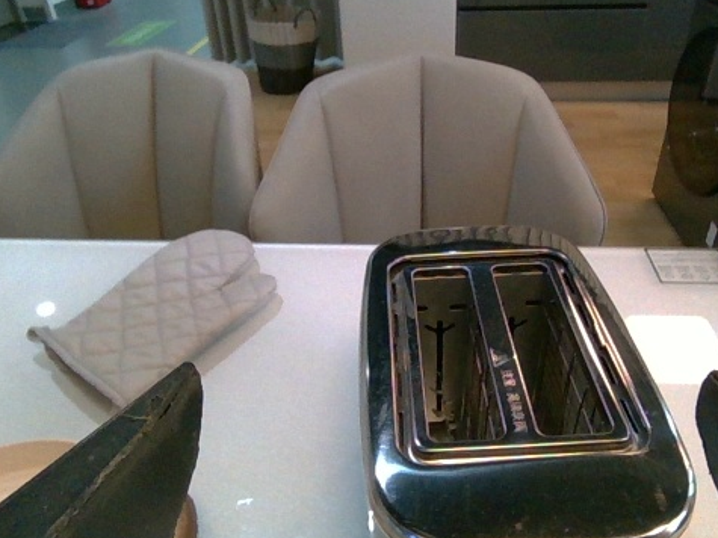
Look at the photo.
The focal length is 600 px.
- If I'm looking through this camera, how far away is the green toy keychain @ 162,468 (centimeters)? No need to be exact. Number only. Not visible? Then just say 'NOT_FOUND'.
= NOT_FOUND
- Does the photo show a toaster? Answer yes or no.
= Yes
